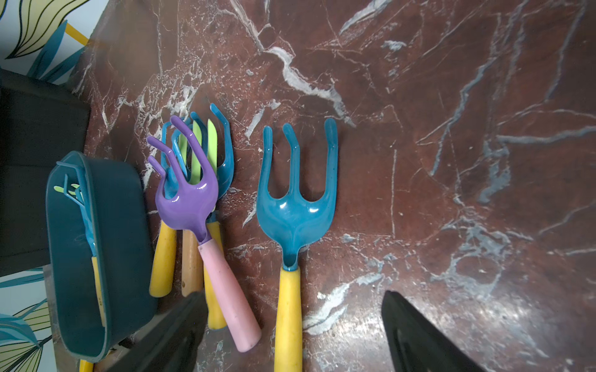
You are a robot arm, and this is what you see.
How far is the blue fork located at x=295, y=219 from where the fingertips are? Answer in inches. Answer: 3.4 inches
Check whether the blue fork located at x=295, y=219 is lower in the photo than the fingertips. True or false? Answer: False
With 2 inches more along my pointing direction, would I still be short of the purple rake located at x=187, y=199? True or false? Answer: True
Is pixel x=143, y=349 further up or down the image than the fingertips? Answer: Down
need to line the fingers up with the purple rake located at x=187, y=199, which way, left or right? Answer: Left
